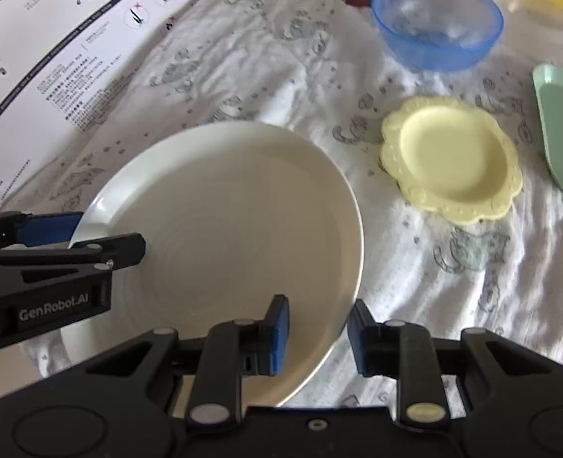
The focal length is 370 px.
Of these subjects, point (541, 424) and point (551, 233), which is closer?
point (541, 424)

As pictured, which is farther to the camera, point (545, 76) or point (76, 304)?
point (545, 76)

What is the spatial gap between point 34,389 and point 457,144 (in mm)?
249

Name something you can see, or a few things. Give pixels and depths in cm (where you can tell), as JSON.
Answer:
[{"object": "wrinkled white printed cloth", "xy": [500, 276], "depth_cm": 18.0}, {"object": "scalloped yellow plate", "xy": [451, 157], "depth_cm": 21.7}, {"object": "clear blue bowl", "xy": [439, 21]}]

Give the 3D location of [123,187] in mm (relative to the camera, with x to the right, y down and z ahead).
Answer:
(-96, -24, 208)

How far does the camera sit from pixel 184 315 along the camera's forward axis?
17.7cm

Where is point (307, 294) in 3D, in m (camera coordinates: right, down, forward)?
(0.011, 0.029, 0.159)

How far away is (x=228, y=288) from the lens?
0.585ft

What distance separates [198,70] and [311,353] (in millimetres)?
264

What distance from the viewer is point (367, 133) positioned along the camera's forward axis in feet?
0.778

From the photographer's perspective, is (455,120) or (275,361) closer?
(275,361)

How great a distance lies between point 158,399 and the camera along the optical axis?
0.226 ft

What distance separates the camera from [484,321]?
0.173 metres

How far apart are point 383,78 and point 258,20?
0.155 meters

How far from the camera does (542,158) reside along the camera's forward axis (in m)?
0.208

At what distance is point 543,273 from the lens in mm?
175

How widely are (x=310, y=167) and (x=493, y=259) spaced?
4.64 inches

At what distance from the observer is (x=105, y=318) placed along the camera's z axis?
17.5cm
